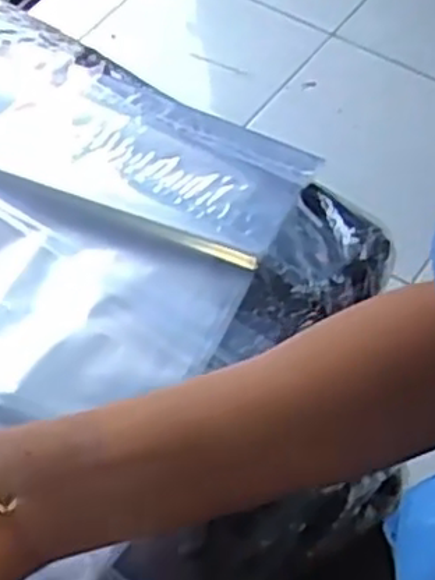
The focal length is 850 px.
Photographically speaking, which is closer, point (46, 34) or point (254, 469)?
point (254, 469)

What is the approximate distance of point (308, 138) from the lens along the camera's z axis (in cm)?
145.5

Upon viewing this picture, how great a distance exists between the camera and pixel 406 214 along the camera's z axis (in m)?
1.375

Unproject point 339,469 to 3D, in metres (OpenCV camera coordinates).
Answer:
(0.054, 0.079, 0.380)

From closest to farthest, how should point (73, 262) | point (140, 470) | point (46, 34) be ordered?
point (140, 470), point (73, 262), point (46, 34)

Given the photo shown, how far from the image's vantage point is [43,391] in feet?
1.812

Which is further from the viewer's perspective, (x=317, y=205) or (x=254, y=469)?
(x=317, y=205)

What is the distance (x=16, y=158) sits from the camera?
2.125 feet

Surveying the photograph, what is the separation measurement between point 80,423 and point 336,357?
118 millimetres

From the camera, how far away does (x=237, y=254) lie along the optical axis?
1.928 feet

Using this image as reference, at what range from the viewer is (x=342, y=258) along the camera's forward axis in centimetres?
60.8

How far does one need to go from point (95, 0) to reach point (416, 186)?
827 millimetres

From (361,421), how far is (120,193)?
310mm

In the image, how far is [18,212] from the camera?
62.2 centimetres

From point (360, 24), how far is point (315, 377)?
133.6 cm

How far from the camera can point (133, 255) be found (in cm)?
60.1

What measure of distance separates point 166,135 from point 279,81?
921 mm

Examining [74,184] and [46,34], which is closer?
[74,184]

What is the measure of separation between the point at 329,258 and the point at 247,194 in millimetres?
76

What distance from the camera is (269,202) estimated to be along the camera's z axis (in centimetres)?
61.8

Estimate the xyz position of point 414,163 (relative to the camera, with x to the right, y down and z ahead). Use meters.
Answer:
(0.330, -0.212, 1.408)

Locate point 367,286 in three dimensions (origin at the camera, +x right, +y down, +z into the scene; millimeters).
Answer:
(105, -3, 593)

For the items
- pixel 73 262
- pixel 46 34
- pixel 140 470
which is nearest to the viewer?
pixel 140 470
